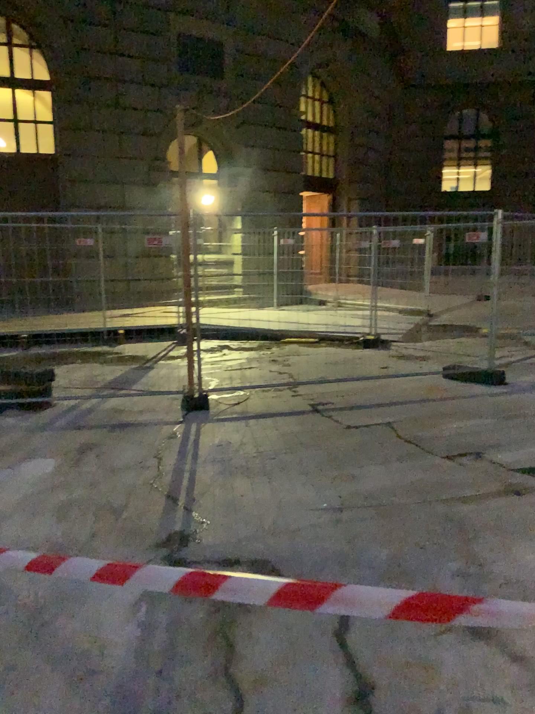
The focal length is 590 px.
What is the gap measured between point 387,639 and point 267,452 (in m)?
2.42

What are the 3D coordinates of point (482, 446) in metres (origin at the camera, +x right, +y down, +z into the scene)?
(1.73, 0.78, 4.77)

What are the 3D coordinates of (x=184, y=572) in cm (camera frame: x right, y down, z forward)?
(-15, 40, 107)

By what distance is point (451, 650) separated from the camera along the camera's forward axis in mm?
2277

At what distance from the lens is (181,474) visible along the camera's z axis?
422cm

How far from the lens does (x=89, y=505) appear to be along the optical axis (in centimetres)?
372

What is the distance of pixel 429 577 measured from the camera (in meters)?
2.85

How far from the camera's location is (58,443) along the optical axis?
16.1ft

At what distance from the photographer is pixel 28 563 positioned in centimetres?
126

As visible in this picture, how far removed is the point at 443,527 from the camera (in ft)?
10.9

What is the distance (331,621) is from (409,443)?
264 cm

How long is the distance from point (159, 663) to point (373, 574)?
3.74 feet

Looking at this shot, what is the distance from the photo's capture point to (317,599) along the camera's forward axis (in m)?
0.90

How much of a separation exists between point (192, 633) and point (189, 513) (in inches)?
46.7

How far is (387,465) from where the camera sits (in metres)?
4.39

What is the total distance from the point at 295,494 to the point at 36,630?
1825 mm

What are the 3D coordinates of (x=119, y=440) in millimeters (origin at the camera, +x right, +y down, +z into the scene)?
(-1227, 766, 4965)
